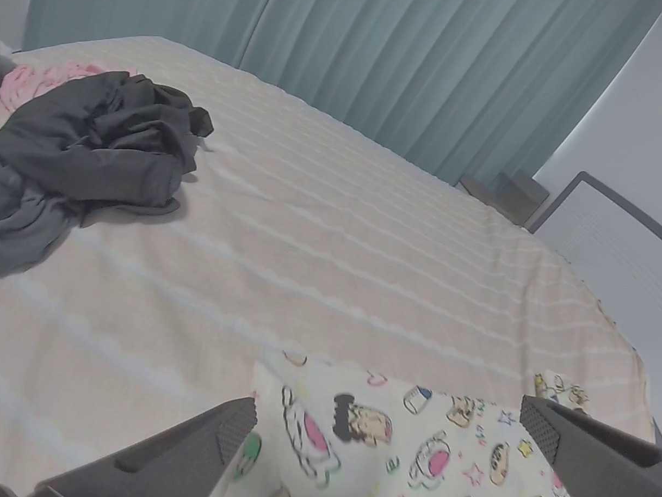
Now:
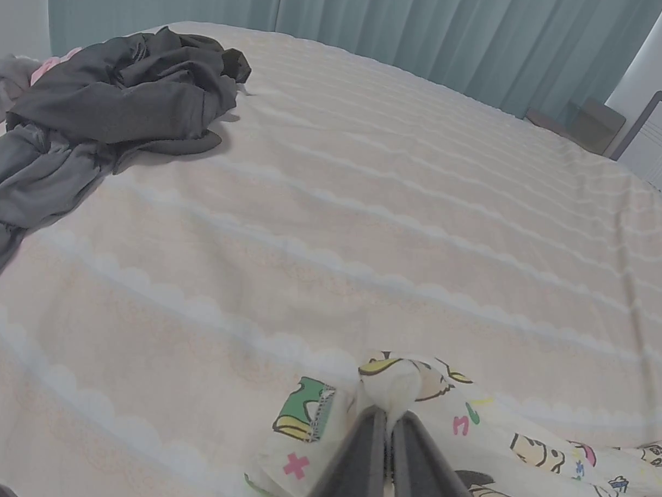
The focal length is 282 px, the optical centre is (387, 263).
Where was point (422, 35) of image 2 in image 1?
[376, 96]
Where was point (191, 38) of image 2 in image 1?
[163, 90]
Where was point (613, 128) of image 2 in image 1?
[536, 200]
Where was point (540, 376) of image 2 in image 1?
[431, 436]
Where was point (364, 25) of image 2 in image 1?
[325, 76]
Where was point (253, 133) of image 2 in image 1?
[209, 200]
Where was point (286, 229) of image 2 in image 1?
[234, 308]
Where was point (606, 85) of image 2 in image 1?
[536, 160]
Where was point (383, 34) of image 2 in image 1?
[342, 87]
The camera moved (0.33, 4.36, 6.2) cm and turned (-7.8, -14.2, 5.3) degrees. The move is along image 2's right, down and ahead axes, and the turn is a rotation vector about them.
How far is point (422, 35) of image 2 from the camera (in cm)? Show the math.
In image 1: (376, 96)
Lens distortion: too large to triangulate
Depth by eye ≈ 105.0 cm
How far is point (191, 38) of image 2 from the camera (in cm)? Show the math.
In image 1: (163, 90)
Lens distortion: too large to triangulate
Depth by eye ≈ 26.3 cm
